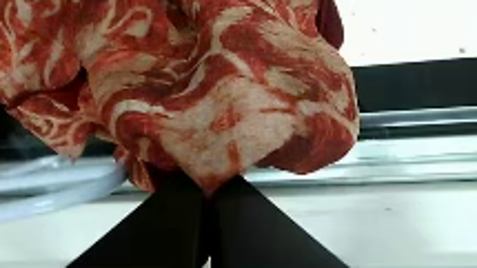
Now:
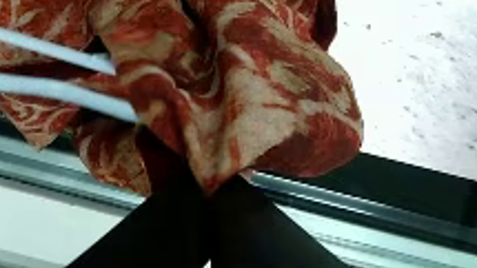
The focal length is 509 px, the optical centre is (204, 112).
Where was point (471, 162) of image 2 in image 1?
out of view
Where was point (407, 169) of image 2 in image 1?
[475, 63]
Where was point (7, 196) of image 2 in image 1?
[93, 214]
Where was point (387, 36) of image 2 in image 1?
out of view
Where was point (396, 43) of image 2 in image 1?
out of view
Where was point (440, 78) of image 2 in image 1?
out of view
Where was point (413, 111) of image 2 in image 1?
out of view
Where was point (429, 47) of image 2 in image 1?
out of view
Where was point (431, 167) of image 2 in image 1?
out of view
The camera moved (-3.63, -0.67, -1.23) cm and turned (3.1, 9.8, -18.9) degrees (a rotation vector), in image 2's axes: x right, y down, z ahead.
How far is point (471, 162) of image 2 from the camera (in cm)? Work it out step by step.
Same point in image 1: out of view, so can't triangulate
Estimated depth ≈ 43.5 cm
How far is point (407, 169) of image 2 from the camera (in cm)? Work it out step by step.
Same point in image 1: (475, 63)
Lens distortion: small
Corrected for the turn = (475, 63) rotated by (-3.1, -9.8, 18.9) degrees = (370, 163)
Parallax in x = 370 − 407 = -37 px
Pixels from centre = 370 − 204 = 166 px
Depth = (focal length × move right − pixels from centre × move ahead) ÷ parallax = (509 × (-3.63) − 166 × (-1.23)) ÷ (-37) = (-1847.67 − (-204.18)) ÷ (-37) = -1643.49 ÷ (-37) = 44.4 cm
